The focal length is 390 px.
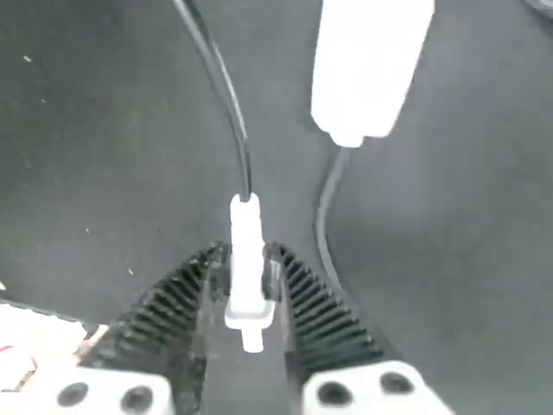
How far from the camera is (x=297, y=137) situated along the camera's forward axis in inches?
6.60

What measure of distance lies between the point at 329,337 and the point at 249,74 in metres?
0.107

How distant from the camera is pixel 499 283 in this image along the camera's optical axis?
0.196 meters

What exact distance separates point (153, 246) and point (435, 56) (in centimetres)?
15.7

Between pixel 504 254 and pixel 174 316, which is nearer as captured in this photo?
pixel 174 316

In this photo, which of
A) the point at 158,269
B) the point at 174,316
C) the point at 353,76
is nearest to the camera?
the point at 174,316

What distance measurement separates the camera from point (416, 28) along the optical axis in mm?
125

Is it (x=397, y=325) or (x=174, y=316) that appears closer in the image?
(x=174, y=316)

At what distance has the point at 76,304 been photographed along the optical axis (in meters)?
0.234

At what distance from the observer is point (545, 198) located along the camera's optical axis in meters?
0.172

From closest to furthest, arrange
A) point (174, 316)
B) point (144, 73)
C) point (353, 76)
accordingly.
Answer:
point (174, 316) < point (353, 76) < point (144, 73)

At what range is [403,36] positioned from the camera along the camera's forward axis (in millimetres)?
126

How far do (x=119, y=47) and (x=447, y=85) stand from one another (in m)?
0.129

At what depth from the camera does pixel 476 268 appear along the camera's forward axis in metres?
0.193

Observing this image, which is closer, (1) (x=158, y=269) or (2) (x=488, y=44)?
(2) (x=488, y=44)

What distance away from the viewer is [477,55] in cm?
14.6

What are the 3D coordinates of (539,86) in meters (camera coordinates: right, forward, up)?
(0.102, 0.149, 0.044)

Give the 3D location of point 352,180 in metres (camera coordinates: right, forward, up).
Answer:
(0.036, 0.175, 0.010)

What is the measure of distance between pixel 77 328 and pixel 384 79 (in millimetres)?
226

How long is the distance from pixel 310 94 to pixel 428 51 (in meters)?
0.046

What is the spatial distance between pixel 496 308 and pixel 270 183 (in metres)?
0.136

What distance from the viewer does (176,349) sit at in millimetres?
87

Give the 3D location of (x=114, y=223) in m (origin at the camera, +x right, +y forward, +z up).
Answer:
(-0.080, 0.200, -0.011)
